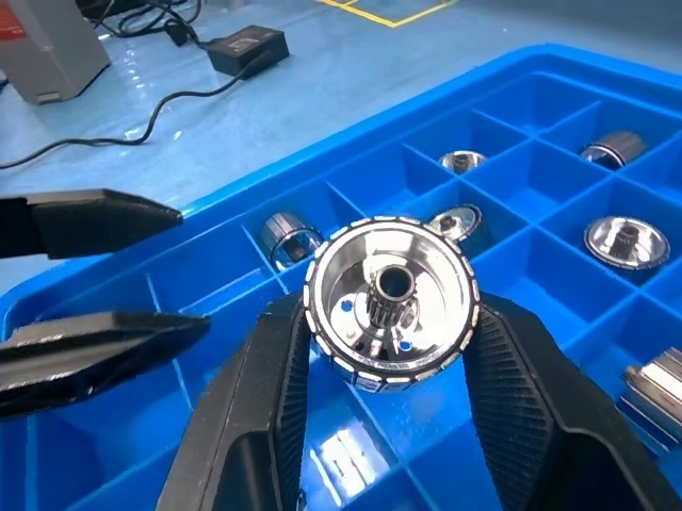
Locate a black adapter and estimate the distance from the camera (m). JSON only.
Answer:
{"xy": [246, 48], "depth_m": 0.463}

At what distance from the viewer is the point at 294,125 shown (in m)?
0.388

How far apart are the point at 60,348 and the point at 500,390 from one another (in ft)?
0.356

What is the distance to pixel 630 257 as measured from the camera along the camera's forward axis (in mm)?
185

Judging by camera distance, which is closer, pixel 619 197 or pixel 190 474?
pixel 190 474

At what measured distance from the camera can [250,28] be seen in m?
0.509

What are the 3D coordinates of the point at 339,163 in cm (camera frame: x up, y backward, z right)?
(5.2, -24.1, 0.3)

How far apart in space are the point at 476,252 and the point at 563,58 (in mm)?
147

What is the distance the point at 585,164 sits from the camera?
21.6cm

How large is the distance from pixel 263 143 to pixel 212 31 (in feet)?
1.182

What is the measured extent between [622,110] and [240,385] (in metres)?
0.261

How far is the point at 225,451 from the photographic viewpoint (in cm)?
6.0

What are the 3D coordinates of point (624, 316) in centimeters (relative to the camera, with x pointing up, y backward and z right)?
(-2.5, -16.1, 11.2)

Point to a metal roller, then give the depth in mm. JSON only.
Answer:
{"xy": [390, 303], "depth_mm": 88}

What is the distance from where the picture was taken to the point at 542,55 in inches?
10.43

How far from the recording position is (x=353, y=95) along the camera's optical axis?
1.344ft

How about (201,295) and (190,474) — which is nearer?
(190,474)

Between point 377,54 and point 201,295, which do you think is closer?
point 201,295

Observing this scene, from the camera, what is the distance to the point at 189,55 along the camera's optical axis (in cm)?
56.0
